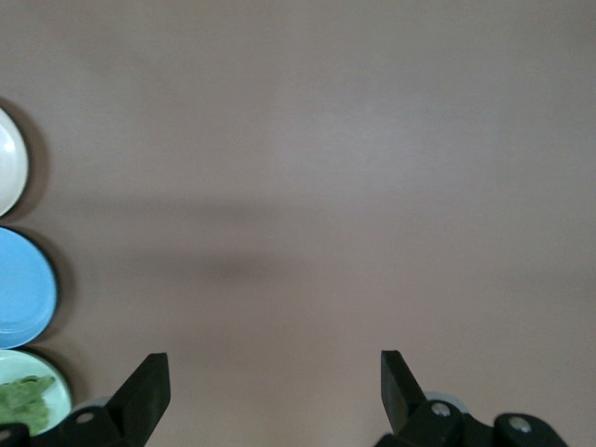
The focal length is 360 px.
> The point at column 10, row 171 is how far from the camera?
About 20.5 inches.
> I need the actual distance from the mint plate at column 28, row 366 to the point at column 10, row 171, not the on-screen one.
About 12.2 inches.
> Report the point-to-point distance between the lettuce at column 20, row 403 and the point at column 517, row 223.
About 33.1 inches.
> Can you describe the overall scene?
A plain, slightly shiny greyish-beige surface fills most of the view. Round dishes are lined up along the left edge and partly cut off, one of them holding something green. Two black gripper fingers reach in from the bottom.
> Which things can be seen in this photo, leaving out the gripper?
Three plates, a leafy green item, a tabletop
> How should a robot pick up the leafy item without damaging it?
Pinch it gently with light force, since it looks soft and could crush or tear.
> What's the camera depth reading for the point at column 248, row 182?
About 21.3 inches.
